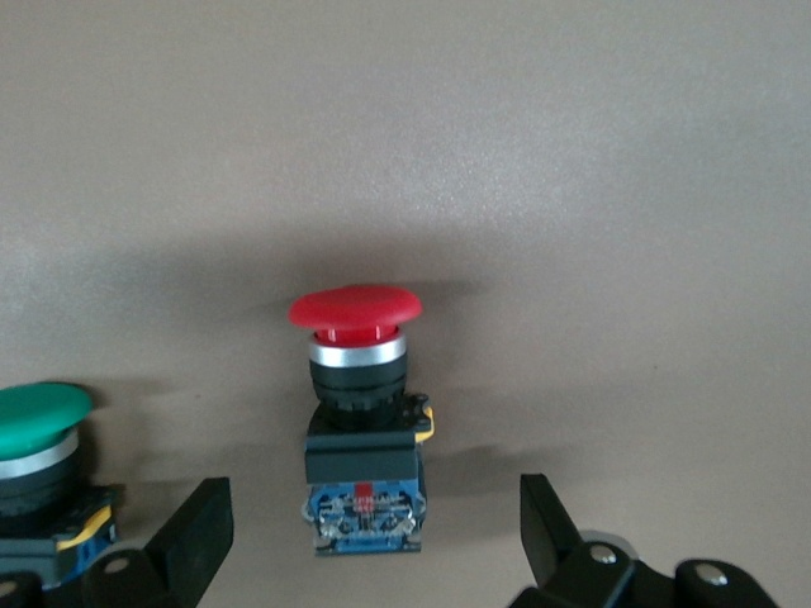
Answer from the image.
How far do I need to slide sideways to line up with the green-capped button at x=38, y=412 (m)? 0.104m left
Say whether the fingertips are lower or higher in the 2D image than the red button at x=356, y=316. lower
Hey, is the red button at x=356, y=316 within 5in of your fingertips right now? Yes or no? yes
